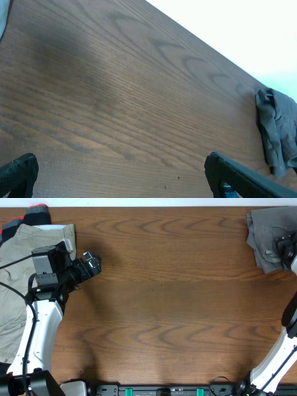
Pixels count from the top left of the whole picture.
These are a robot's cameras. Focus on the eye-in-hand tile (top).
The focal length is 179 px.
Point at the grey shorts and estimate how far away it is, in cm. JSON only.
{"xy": [277, 132], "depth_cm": 54.5}
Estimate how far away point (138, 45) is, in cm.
36.9
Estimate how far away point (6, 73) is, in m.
0.228
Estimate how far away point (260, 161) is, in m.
0.541
